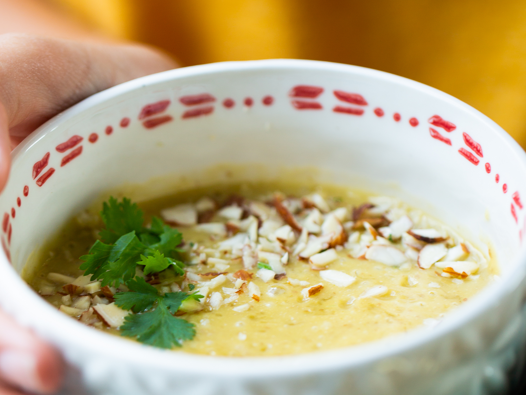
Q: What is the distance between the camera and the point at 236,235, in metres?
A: 0.298 metres
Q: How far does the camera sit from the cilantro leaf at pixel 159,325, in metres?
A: 0.257 metres
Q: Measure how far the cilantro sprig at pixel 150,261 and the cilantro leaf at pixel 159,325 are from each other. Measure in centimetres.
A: 2.5 centimetres
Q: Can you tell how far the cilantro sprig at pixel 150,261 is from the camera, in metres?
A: 0.277 metres
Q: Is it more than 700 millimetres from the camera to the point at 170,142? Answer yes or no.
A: no
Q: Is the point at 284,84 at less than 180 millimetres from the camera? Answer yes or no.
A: no
